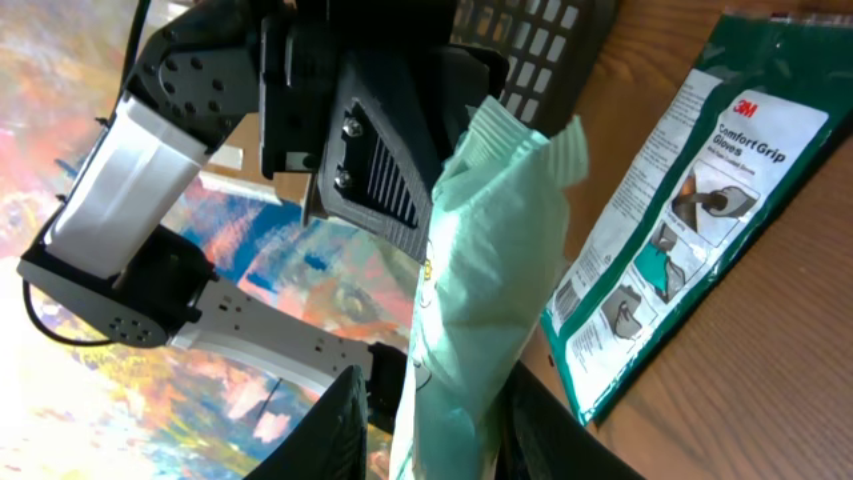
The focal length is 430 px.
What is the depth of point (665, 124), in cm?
32.6
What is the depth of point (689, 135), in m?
0.299
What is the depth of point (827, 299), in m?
0.204
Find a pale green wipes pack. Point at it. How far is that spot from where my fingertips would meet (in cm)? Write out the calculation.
Where the fingertips would meet: pixel (421, 396), depth ≈ 9.5 cm
Pale green wipes pack: pixel (499, 224), depth ≈ 7.2 cm
Ahead = object depth − fingertip depth = 7.2 − 9.5 = -2.3 cm
Right of the fingertips ≈ 1.3 cm
Down from the fingertips ≈ -3.7 cm
Straight-line distance = √(ahead² + right² + down²) = √((-2.3)² + 1.3² + (-3.7)²) = 4.5 cm
